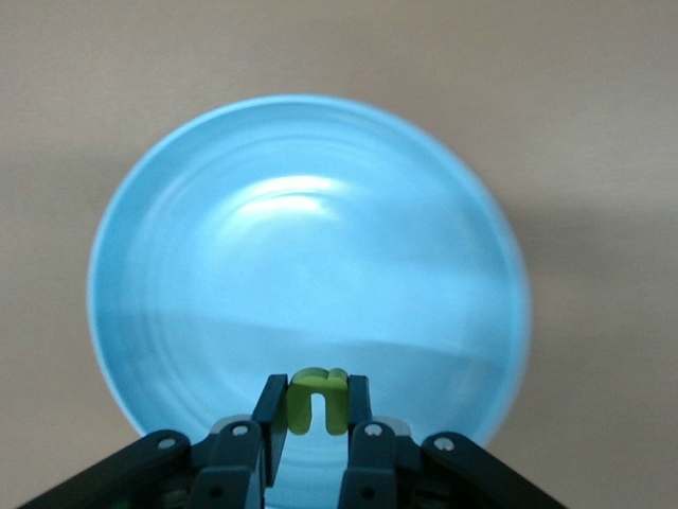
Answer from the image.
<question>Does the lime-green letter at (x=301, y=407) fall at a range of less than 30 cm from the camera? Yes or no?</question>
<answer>yes</answer>
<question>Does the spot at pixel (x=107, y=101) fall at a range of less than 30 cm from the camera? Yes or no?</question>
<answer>yes</answer>
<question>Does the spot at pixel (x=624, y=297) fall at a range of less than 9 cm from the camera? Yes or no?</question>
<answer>no</answer>
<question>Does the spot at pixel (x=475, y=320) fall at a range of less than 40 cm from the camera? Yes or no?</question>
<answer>yes</answer>
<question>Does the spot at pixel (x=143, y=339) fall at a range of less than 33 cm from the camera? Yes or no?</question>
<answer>yes</answer>
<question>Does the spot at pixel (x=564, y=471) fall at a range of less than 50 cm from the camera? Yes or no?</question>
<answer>yes</answer>
